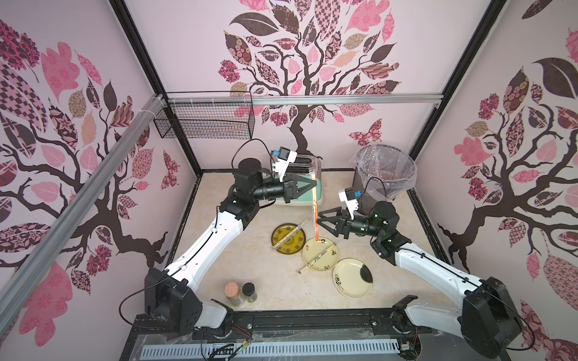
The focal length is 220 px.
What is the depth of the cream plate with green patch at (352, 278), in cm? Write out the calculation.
Opposite edges: (332, 278), (372, 278)
True size: about 15.4 cm
Size in pixels = 372 - 332 = 40 px
Depth = focal length * true size / size in pixels = 220 * 15.4 / 40 = 84.7 cm
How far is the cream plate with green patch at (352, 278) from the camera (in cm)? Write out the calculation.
Opposite edges: (352, 258), (352, 298)
True size: about 14.9 cm
Size in pixels = 298 - 258 = 40 px
Depth = focal length * true size / size in pixels = 220 * 14.9 / 40 = 82.0 cm
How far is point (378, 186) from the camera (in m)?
0.84
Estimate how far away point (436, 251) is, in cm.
95.8
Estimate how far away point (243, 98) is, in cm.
93.0
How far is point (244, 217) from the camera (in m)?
0.54
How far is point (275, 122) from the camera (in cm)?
105.6
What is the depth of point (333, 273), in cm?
85.6
